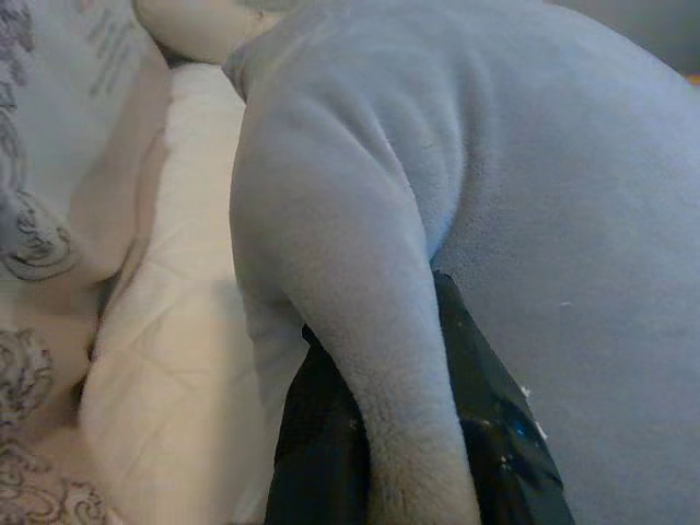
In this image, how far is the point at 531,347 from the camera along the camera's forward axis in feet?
0.300

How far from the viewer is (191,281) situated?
453 mm

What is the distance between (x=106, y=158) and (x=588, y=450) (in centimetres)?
59.8

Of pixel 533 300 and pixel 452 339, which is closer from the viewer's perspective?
pixel 452 339

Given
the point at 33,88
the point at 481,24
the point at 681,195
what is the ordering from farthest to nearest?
the point at 33,88 > the point at 481,24 > the point at 681,195

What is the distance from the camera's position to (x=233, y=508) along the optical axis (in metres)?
0.289

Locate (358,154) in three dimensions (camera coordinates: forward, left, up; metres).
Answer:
(0.089, 0.000, 0.022)

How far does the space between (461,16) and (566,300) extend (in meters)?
0.092

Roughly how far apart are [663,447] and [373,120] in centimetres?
8.4

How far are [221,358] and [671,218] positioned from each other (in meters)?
0.345

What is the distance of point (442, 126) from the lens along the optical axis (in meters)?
0.105

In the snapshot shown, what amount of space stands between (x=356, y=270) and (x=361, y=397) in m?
0.018

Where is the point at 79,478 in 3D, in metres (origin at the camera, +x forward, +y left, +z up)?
(0.282, 0.179, -0.136)

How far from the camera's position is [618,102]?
0.120 meters

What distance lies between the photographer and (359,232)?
70mm

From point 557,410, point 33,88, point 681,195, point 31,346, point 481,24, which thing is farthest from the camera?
point 33,88

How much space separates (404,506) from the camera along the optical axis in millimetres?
56

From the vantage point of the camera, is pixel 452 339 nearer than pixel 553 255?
Yes

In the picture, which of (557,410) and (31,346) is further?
(31,346)

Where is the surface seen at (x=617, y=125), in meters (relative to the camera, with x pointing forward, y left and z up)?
(0.115, -0.067, 0.036)

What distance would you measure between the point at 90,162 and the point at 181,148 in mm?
238

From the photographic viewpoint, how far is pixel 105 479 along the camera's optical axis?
0.975 ft

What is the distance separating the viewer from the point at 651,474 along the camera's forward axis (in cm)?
7.9
